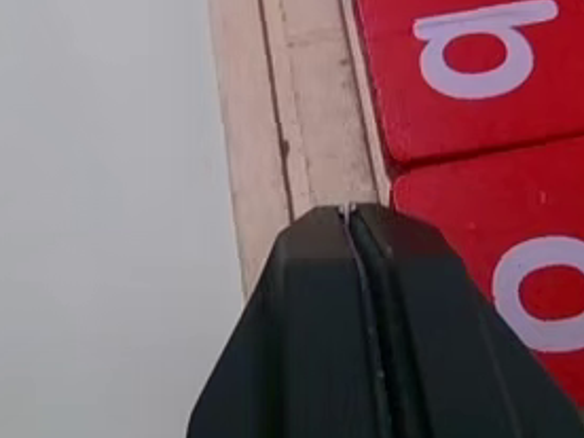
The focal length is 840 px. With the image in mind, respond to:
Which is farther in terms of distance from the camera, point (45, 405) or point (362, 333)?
point (45, 405)

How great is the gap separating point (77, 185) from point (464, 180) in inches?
2.41

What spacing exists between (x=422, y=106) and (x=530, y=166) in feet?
0.054

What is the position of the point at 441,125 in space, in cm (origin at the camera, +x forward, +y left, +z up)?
(11.3, -2.0, 1.3)

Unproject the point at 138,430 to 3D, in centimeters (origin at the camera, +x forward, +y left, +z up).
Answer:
(12.3, 2.2, -3.1)

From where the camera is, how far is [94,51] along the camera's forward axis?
13.9cm

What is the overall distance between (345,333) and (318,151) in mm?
56

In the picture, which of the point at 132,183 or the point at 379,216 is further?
the point at 132,183

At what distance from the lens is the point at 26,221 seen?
0.434 feet

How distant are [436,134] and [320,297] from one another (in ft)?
0.155

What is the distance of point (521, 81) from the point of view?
114 millimetres

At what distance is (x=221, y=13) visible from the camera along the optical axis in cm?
13.2

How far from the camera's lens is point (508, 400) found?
66mm

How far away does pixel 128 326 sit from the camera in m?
0.126

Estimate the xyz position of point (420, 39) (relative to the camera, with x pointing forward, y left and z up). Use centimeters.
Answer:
(11.7, -1.8, 2.6)

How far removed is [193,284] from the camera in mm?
126

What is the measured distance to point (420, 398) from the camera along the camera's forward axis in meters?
0.065

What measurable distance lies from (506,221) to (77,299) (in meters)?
0.065

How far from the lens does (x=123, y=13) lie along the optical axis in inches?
5.50

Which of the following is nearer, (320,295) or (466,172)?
(320,295)
